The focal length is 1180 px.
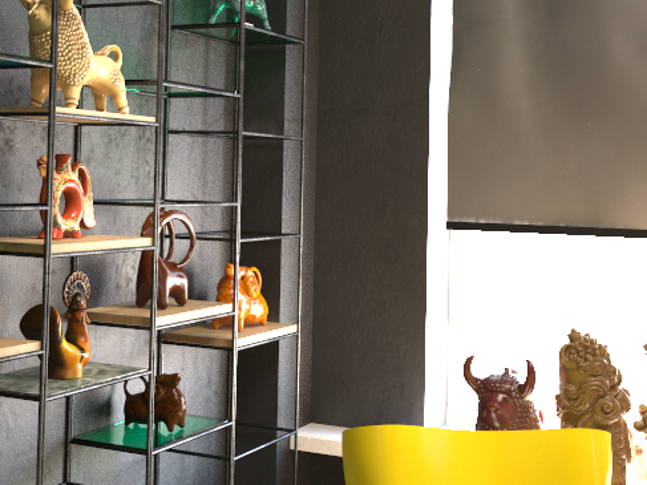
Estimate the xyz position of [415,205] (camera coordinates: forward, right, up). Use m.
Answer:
(4.29, 0.33, 0.14)

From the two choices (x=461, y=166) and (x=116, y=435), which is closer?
(x=116, y=435)

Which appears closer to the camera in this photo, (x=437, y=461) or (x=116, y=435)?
(x=437, y=461)

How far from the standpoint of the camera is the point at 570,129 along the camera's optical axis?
408 centimetres

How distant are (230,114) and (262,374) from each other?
0.92 metres

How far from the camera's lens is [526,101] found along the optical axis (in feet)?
13.5

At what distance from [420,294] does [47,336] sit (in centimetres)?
184

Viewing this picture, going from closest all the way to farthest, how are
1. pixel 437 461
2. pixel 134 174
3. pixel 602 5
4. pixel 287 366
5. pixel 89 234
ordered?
pixel 437 461 < pixel 89 234 < pixel 134 174 < pixel 602 5 < pixel 287 366

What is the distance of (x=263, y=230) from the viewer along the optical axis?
4.20 m

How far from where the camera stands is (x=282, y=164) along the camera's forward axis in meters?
4.16

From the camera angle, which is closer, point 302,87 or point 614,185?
point 614,185

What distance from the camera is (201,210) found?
13.1 feet

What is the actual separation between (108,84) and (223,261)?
124 centimetres

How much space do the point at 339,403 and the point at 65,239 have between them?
1.73m

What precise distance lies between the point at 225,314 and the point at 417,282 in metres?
0.95

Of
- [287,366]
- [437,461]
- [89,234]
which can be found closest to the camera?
[437,461]

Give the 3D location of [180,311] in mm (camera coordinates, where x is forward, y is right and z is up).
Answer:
(3399, -414, -199)

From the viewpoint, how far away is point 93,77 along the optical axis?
2.99 meters

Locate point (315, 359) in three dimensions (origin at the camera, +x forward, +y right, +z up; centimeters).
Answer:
(447, -3, -43)

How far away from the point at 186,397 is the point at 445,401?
3.55 feet

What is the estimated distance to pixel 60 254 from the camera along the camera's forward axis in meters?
2.78

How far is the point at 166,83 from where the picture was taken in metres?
3.20

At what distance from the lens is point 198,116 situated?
394 centimetres
